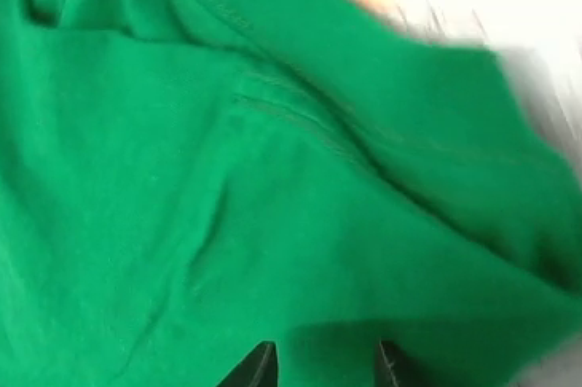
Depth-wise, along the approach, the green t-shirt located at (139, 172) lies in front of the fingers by 5 centimeters.
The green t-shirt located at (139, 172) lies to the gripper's left.
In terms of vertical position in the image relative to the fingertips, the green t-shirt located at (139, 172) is further up.
